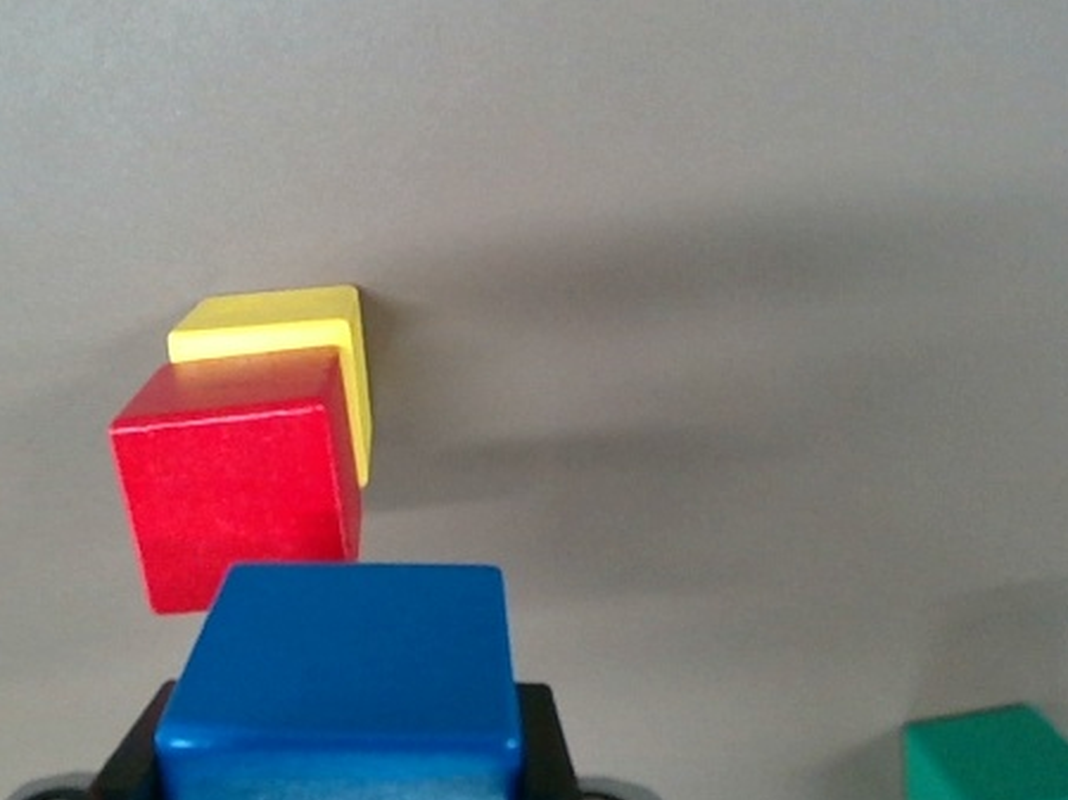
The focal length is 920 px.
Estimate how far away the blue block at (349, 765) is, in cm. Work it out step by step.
Actual size ≈ 4.8 cm
Edge pixels: (162, 765), (518, 765)
Size in the image = 518 − 162 = 356 px
Depth = focal length × actual size / size in the image = 920 × 4.8 / 356 = 12.4 cm
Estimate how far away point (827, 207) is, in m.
0.286
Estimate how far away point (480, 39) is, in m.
0.269
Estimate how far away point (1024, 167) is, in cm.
28.3
